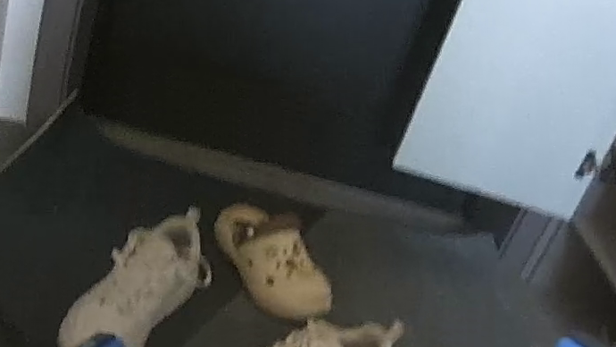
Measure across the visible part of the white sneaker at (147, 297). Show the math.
Real size ≈ 9.9 cm
Edge pixels: (113, 264), (166, 316)
Size in the image = √((166 − 113)² + (316 − 264)²) = 74 px
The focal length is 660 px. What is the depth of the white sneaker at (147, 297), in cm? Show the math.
Depth = focal length × real size ÷ size in the image = 660 × 9.9 ÷ 74 = 88.3 cm
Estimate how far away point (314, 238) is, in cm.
119.9
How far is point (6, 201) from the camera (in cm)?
95.7
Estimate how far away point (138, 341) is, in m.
0.800
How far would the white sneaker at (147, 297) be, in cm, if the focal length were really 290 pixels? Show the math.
Depth = focal length × real size ÷ size in the image = 290 × 9.9 ÷ 74 = 38.8 cm
